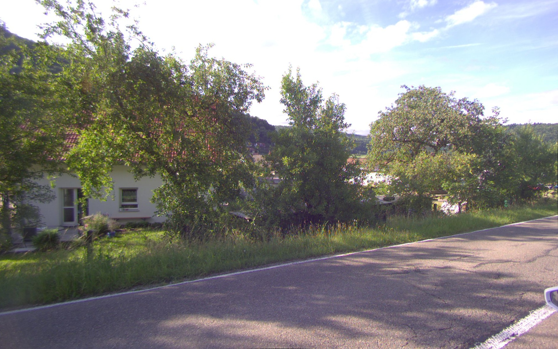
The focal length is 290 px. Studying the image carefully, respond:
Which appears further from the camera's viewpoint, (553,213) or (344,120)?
(553,213)

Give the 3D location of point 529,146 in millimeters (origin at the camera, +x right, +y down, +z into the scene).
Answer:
(16063, -1849, 18502)

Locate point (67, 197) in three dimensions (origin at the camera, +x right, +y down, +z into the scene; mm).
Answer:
(-12193, 1141, 16307)

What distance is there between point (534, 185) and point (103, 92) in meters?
24.3

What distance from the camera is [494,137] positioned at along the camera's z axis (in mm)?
14896

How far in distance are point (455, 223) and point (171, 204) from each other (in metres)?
8.58

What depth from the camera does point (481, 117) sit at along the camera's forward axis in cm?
1746

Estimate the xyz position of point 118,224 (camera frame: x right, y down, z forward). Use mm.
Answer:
(-8627, 2444, 15141)

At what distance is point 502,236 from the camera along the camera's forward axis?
7.43m

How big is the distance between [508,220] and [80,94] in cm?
1449

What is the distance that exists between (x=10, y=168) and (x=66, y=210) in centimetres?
1264

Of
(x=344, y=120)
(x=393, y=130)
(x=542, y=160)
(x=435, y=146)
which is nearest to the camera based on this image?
(x=344, y=120)

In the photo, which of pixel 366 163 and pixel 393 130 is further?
pixel 366 163

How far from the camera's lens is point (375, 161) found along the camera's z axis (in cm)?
1860

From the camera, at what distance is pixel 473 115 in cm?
1872

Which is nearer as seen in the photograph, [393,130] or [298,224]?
[298,224]

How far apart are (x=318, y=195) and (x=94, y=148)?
820cm

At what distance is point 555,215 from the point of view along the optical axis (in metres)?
11.8

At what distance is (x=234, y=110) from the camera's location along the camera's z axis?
12.2 metres

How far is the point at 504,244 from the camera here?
6.56 meters

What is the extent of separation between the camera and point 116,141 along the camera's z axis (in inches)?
425

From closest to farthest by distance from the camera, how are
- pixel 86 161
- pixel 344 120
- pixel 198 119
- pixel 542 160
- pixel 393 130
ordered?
pixel 344 120, pixel 86 161, pixel 198 119, pixel 393 130, pixel 542 160

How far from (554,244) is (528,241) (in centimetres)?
48
